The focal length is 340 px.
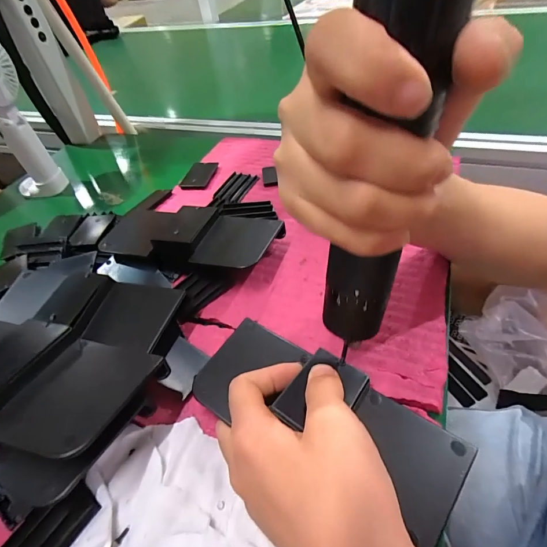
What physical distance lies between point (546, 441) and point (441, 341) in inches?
10.18

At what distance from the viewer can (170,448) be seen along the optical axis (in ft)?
0.715

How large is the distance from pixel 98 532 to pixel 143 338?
0.117 m

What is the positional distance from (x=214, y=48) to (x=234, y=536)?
1293 millimetres

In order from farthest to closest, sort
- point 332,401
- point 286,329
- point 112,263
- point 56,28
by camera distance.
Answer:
1. point 56,28
2. point 112,263
3. point 286,329
4. point 332,401

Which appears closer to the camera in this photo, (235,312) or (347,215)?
(347,215)

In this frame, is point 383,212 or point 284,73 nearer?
point 383,212

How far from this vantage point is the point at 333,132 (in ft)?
0.391

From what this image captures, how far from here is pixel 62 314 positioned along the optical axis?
0.851 feet

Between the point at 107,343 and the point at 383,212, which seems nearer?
the point at 383,212

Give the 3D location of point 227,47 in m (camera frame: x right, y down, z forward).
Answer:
(-0.146, -0.726, 1.108)

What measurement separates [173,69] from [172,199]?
1.030 m

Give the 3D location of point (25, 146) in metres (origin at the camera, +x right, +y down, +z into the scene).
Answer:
(-0.306, -0.157, 0.430)

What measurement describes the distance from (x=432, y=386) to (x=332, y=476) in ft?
0.405

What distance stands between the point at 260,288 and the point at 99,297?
0.129 meters

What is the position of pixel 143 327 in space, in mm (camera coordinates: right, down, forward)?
(-99, 41, 263)

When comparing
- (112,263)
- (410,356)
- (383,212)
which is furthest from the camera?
(112,263)

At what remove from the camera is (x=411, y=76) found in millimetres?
102

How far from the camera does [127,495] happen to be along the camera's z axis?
202 mm

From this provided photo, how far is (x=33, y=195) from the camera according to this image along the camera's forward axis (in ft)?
1.547

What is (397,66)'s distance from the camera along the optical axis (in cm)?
10.1

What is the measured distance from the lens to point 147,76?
1.226m

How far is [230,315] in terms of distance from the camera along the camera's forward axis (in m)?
0.289
